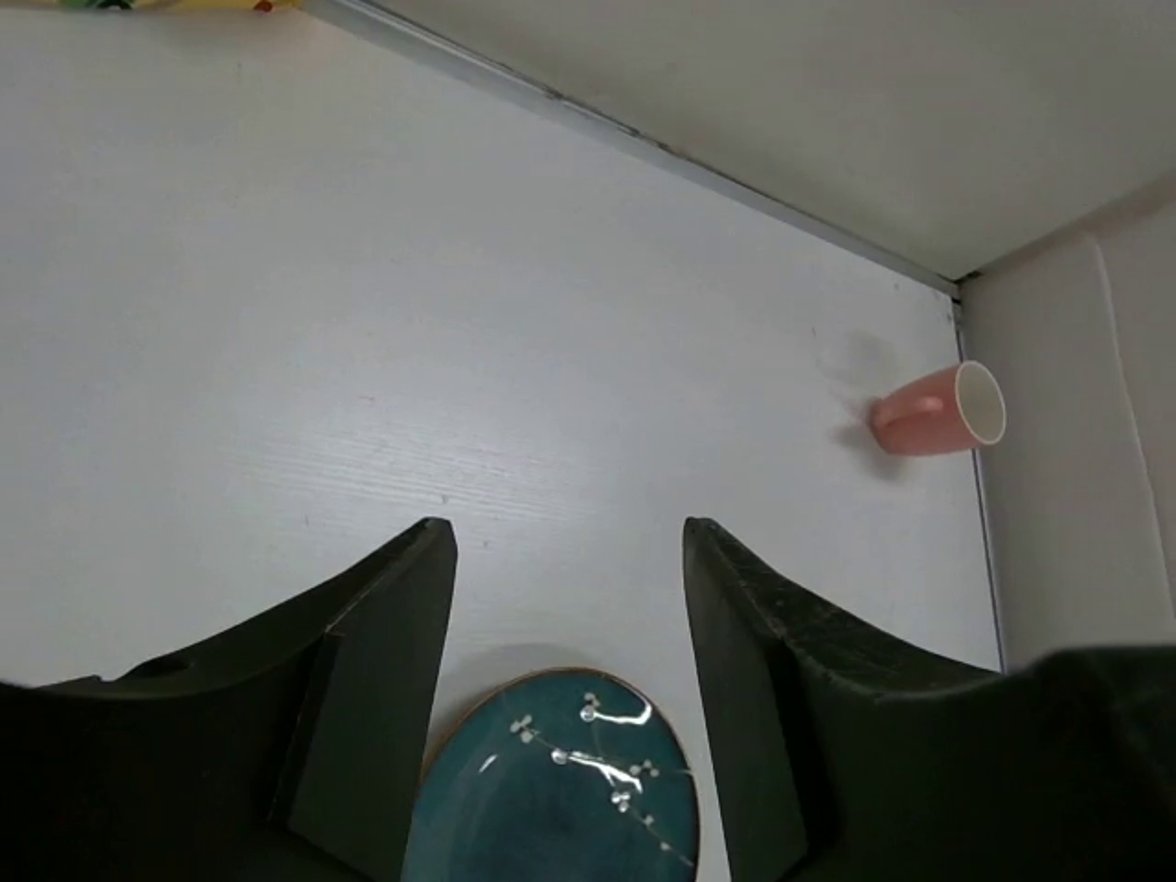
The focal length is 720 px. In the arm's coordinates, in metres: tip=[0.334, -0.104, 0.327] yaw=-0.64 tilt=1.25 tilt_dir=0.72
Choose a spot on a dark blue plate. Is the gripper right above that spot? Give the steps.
Dark blue plate: pixel (561, 781)
Going straight down, the gripper lands at: (285, 620)
Error right in the image ≈ 0.178 m
Error up in the image ≈ -0.097 m
Image right, in the arm's axes = (cos(yaw), sin(yaw)) = (cos(-0.64), sin(-0.64)) = (0.802, -0.597)
Image up, in the arm's axes = (-sin(yaw), cos(yaw)) = (0.597, 0.802)
Move = error right * image right + error up * image up = 0.178 * (0.802, -0.597) + (-0.097) * (0.597, 0.802) = (0.085, -0.184) m
Goal = tip + move = (0.334, -0.104) + (0.085, -0.184) = (0.419, -0.288) m
Distance to move = sqrt(0.085^2 + (-0.184)^2) = 0.203 m
Lined up (within 0.02 m)? 0.203 >= 0.02, so no
